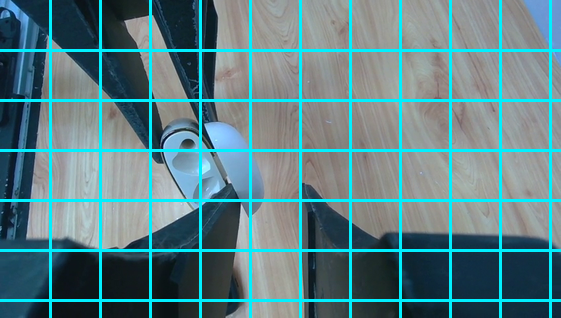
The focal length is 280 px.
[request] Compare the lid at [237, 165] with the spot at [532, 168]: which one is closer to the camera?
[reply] lid at [237, 165]
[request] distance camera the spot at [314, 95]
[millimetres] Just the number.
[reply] 377
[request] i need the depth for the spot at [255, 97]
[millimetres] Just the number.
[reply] 386
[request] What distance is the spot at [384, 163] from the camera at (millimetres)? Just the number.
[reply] 340
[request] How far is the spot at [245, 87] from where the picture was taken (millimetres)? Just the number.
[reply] 392
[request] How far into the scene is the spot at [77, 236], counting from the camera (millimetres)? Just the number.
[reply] 356
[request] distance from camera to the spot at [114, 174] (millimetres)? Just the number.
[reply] 375
